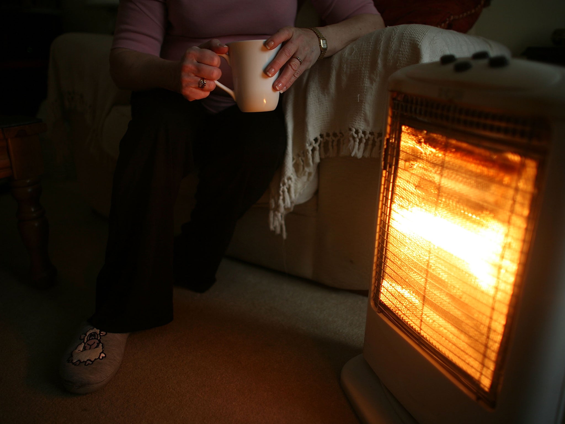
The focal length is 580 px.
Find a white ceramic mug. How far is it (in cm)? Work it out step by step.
Location: (251, 76)
Opposite edges: (244, 40), (259, 111)
Size in the image = sqrt((259 - 244)**2 + (111 - 40)**2) = 73 px
Real size ~ 11.2 cm
Depth = focal length * real size / size in the image = 580 * 11.2 / 73 = 89.0 cm
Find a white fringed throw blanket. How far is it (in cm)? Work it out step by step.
Location: (354, 101)
Opposite edges: (269, 216), (433, 26)
Size in the image = sqrt((433 - 269)**2 + (216 - 26)**2) = 251 px
Real size ~ 45.4 cm
Depth = focal length * real size / size in the image = 580 * 45.4 / 251 = 104.9 cm
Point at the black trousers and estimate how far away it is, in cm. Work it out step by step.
Location: (155, 193)
Opposite edges: (111, 332), (232, 106)
Size in the image = sqrt((232 - 111)**2 + (332 - 106)**2) = 256 px
Real size ~ 47.2 cm
Depth = focal length * real size / size in the image = 580 * 47.2 / 256 = 106.9 cm
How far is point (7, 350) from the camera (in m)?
1.086
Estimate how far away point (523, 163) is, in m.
0.662
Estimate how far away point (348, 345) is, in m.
1.120
